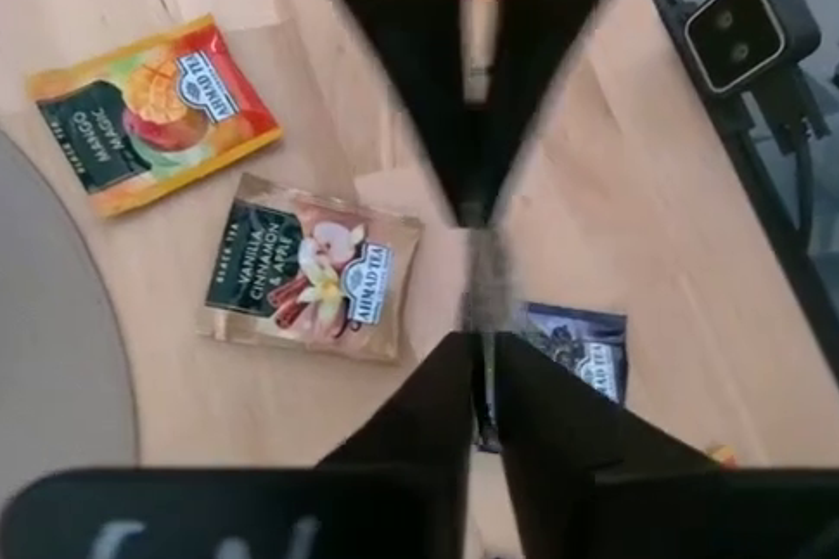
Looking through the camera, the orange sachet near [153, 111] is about 220 mm away.
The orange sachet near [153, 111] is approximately 75 mm in width.
